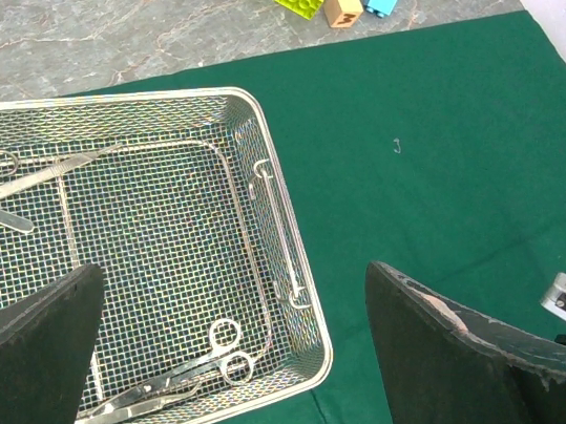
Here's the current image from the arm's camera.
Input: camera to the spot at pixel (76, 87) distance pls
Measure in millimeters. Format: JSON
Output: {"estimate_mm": 400}
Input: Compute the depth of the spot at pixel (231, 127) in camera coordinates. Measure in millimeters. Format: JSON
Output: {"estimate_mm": 430}
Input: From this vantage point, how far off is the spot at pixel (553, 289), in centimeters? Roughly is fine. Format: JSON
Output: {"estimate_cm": 40}
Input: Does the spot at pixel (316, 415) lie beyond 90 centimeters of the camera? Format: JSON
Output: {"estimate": false}
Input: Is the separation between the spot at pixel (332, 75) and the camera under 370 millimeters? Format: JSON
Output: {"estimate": false}
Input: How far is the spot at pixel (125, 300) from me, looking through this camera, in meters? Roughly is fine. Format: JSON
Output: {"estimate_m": 0.36}
